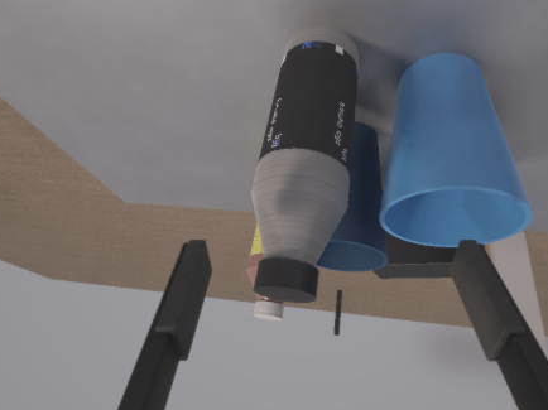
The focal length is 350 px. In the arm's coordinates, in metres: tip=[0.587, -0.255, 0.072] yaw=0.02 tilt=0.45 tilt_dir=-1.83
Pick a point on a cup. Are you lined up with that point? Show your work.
Cup: pixel (450, 155)
Where the gripper would land: (354, 13)
Offset right in the picture: about 0.056 m
Offset up in the picture: about -0.015 m
Picture right, in the arm's axes = (cos(yaw), sin(yaw)) = (cos(0.02), sin(0.02)) = (1.000, 0.020)
Picture up, in the arm's axes = (-sin(yaw), cos(yaw)) = (-0.020, 1.000)
Move = offset right * picture right + offset up * picture up = 0.056 * (1.000, 0.020) + (-0.015) * (-0.020, 1.000) = (0.056, -0.014) m
New position = tip + move = (0.587, -0.255) + (0.056, -0.014) = (0.643, -0.269) m
Length of the move = sqrt(0.056^2 + (-0.014)^2) = 0.058 m
Lined up (within 0.02 m)? 0.058 >= 0.02, so no
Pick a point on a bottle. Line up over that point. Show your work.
Bottle: pixel (304, 162)
Where the gripper would land: (354, 13)
Offset right in the picture: about -0.017 m
Offset up in the picture: about -0.011 m
Picture right, in the arm's axes = (cos(yaw), sin(yaw)) = (cos(0.02), sin(0.02)) = (1.000, 0.020)
Picture up, in the arm's axes = (-sin(yaw), cos(yaw)) = (-0.020, 1.000)
Move = offset right * picture right + offset up * picture up = -0.017 * (1.000, 0.020) + (-0.011) * (-0.020, 1.000) = (-0.017, -0.011) m
New position = tip + move = (0.587, -0.255) + (-0.017, -0.011) = (0.570, -0.266) m
Length of the move = sqrt((-0.017)^2 + (-0.011)^2) = 0.02025 m
Lined up before the move (within 0.02 m)? 0.02025 >= 0.02, so no
